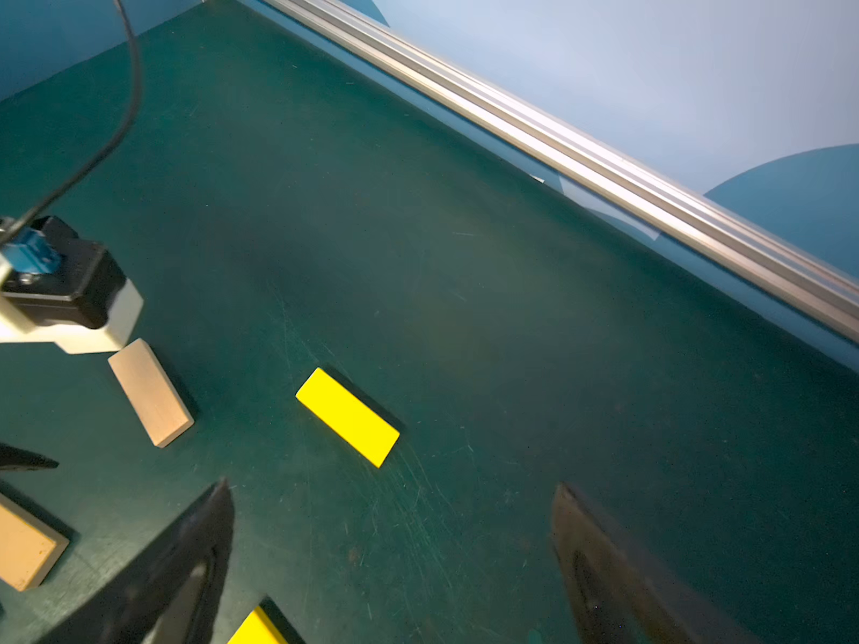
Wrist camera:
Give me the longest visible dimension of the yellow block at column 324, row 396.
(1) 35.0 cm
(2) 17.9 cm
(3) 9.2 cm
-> 3
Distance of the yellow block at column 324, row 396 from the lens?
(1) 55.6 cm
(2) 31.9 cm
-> 2
